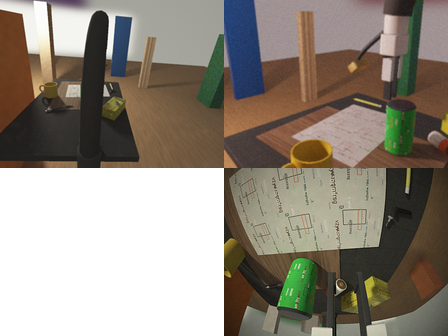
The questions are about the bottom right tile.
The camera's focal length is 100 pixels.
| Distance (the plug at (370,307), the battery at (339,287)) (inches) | 4.9 |
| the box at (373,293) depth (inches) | 9.1 |
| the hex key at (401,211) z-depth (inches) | 5.7 |
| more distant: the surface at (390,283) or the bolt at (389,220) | surface at (390,283) |
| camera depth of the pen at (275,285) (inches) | 11.6 |
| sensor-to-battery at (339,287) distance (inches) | 9.8 |
